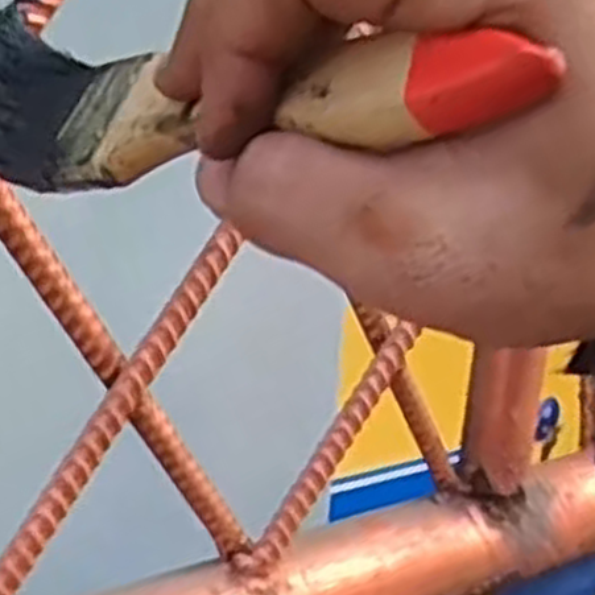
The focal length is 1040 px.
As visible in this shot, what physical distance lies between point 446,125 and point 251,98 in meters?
0.037

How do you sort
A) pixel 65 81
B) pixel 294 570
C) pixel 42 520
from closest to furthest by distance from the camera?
pixel 65 81
pixel 42 520
pixel 294 570

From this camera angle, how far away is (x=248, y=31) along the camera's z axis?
173 millimetres

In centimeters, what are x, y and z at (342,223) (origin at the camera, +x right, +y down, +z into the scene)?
(0.7, -1.2, 16.9)

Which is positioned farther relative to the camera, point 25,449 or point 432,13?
point 25,449

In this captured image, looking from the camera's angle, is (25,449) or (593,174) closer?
(593,174)

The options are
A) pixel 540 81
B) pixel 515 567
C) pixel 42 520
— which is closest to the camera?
pixel 540 81

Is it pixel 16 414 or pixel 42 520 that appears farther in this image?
pixel 16 414

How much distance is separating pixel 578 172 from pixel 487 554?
0.326 m

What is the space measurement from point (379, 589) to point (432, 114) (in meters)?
0.291

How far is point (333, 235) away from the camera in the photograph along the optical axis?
170mm

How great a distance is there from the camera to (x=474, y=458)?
46.7 cm

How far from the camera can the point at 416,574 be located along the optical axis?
43.0 centimetres

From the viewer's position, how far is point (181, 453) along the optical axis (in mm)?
360

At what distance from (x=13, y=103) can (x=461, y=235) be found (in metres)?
0.146

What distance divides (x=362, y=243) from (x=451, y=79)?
0.096 feet

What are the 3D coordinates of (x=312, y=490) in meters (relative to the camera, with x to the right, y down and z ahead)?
(0.005, 0.072, 0.394)

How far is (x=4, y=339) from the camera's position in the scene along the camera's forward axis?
0.410m

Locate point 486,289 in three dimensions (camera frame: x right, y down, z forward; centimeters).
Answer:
(3.0, -0.1, 16.8)

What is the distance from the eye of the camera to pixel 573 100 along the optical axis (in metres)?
0.159

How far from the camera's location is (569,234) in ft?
0.548

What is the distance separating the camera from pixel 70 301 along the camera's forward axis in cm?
31.9
